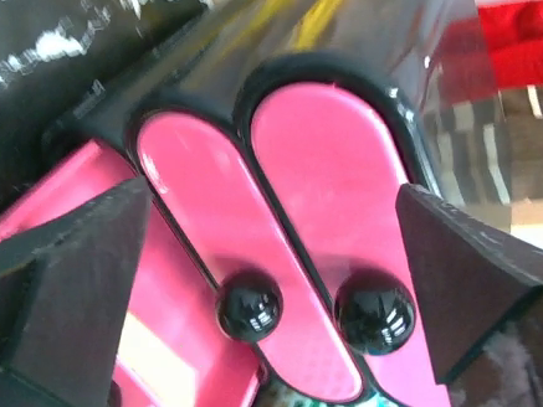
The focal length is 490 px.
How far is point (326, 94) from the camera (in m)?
0.15
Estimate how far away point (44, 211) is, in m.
0.19
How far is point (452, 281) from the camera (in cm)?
10.7
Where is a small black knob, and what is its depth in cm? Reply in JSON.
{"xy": [374, 309], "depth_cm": 17.3}
